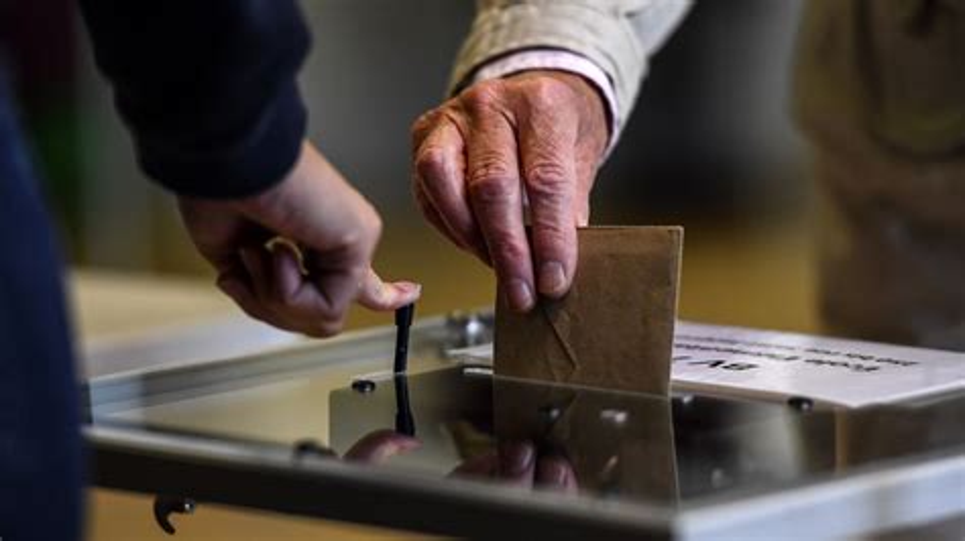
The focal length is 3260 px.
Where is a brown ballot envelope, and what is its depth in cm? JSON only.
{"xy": [601, 316], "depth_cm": 160.9}
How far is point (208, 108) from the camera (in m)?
1.314
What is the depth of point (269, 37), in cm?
131.6
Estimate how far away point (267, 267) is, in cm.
144.7
